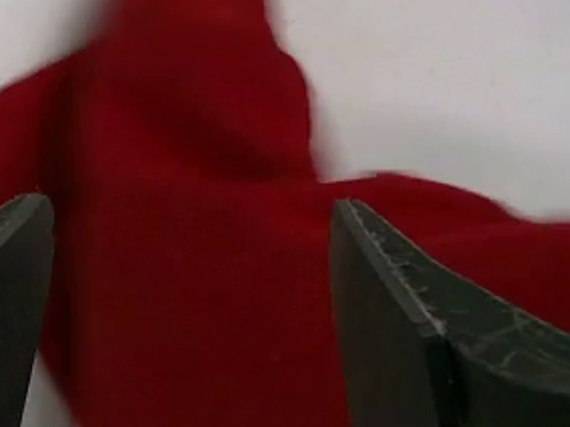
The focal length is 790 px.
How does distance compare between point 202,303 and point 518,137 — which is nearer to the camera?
point 202,303

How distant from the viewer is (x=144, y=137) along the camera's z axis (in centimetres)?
28.0

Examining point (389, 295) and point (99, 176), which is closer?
point (389, 295)

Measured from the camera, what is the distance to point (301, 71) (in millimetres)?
346

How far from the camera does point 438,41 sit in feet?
1.410

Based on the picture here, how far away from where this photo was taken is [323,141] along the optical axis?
368 millimetres

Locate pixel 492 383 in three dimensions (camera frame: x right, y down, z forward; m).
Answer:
(0.016, 0.013, 0.066)

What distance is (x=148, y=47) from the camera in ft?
0.915

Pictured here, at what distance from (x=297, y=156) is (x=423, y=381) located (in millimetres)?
250

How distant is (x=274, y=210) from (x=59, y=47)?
0.310 feet

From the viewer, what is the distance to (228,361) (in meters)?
0.267

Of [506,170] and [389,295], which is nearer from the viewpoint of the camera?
[389,295]

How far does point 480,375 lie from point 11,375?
0.078m

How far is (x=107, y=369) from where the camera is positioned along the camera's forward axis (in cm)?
26.2

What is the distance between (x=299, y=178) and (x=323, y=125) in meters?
0.051

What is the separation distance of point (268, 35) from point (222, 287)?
0.388 feet

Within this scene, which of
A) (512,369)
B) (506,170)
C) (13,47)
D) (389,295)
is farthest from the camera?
(506,170)

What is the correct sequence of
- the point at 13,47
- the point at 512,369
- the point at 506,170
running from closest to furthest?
the point at 512,369
the point at 13,47
the point at 506,170

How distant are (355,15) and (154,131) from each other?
141mm

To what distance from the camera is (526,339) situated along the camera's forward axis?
3.35 inches

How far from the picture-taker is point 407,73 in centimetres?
41.2

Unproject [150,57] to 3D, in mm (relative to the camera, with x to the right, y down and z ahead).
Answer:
(-49, -56, 279)

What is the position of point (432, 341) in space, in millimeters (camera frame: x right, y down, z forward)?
(15, 13, 83)
